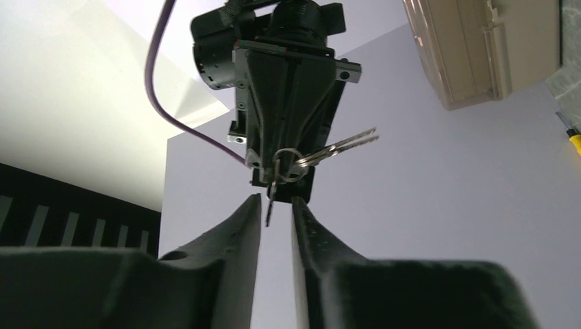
Estimate the true distance between the spot at 317,231 and the spot at 162,89.
=> They're about 112.0 cm apart.
Pick the farther one: the spot at 92,118 or the spot at 562,24.
=> The spot at 92,118 sits farther back.
From this vantage point, how far off is the spot at 392,144?
=> Maybe 79.2 cm.
Which is nearer in depth, the spot at 317,231 or the spot at 162,89?
=> Pretty sure it's the spot at 317,231.
